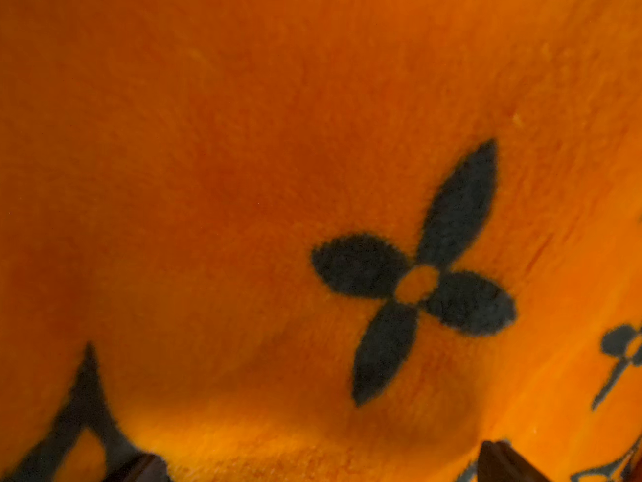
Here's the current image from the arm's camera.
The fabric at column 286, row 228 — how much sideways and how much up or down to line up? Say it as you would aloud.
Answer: eight millimetres left, then sixty-four millimetres up
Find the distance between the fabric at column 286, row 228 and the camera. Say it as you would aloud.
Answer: sixty-seven millimetres
